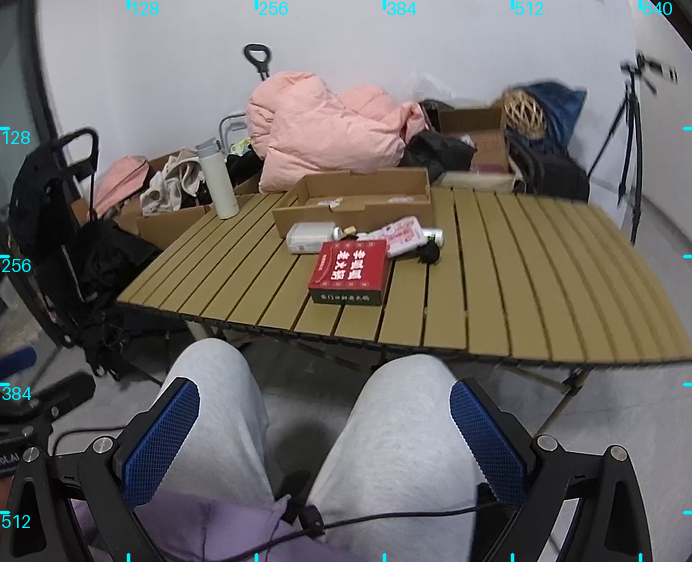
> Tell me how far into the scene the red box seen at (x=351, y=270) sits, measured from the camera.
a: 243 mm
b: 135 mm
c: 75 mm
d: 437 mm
d: 437 mm
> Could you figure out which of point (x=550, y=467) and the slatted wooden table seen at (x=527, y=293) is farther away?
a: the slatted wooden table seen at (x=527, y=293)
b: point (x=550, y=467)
a: the slatted wooden table seen at (x=527, y=293)
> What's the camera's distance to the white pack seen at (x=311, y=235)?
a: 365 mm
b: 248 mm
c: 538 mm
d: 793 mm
c: 538 mm
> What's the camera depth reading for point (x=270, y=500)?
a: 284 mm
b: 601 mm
a: 284 mm
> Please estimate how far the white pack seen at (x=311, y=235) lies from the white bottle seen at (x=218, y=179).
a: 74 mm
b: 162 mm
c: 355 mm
c: 355 mm
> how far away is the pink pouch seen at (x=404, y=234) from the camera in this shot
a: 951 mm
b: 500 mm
b: 500 mm
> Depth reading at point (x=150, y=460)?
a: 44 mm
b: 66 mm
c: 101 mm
b: 66 mm
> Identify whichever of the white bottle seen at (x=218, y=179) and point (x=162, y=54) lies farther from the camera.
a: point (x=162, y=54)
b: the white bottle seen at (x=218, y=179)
a: point (x=162, y=54)
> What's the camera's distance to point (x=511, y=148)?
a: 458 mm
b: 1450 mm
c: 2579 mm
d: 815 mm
d: 815 mm
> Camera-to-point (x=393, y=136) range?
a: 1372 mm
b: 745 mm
b: 745 mm
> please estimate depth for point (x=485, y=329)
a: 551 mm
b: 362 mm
b: 362 mm
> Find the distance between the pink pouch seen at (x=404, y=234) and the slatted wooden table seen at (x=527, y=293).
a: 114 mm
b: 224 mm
b: 224 mm
